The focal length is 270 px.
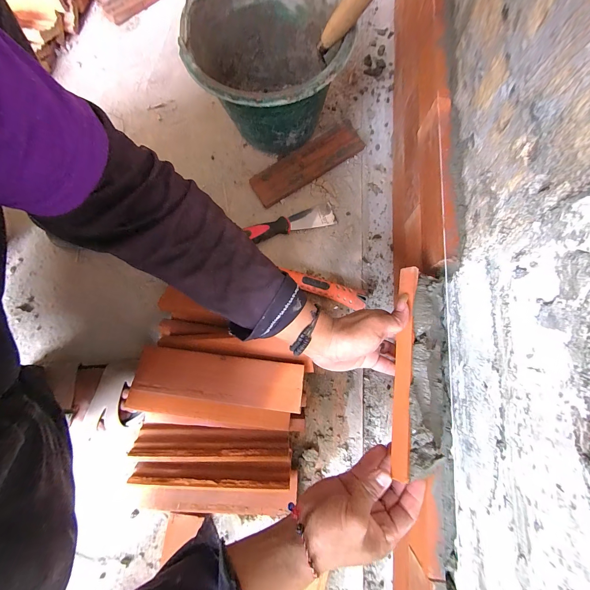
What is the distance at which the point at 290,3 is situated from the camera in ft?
1.546

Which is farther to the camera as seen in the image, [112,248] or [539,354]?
[112,248]

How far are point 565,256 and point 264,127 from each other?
0.453m

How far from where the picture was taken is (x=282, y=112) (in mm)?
429

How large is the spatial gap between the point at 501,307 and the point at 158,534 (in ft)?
1.803

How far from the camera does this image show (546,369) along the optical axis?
209 millimetres

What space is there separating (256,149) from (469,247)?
0.450m

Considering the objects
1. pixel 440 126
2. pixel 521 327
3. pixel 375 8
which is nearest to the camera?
pixel 521 327

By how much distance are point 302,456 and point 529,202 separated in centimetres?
42.4

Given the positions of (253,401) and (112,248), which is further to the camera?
(253,401)

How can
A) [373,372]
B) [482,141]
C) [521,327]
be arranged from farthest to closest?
[373,372], [482,141], [521,327]

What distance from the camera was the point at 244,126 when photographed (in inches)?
19.43

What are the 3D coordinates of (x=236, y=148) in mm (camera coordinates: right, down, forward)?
(-122, -305, 566)

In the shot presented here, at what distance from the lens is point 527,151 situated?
0.236 m

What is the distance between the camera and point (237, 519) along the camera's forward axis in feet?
1.313

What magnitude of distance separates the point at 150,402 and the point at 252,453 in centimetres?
15.9

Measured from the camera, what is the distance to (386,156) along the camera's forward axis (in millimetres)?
559

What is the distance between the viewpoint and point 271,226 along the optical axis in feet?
1.660

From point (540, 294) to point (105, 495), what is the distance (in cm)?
60.9

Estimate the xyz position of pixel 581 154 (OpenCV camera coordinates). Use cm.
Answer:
(19.9, -9.7, 18.9)

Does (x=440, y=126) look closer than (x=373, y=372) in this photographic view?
Yes

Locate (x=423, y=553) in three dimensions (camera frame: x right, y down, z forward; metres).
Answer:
(0.149, 0.300, 0.316)

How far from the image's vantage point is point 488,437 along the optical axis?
26.7 centimetres
